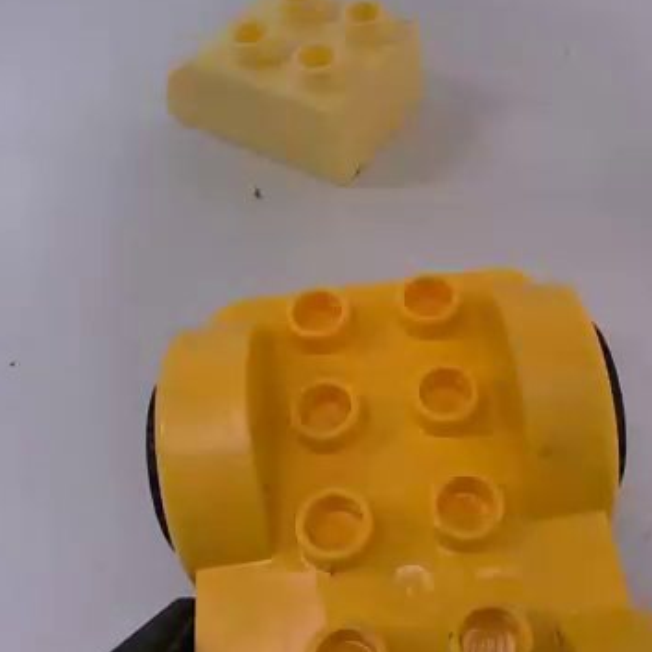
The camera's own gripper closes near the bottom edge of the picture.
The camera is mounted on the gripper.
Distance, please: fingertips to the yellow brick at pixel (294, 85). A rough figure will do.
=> 11 cm.
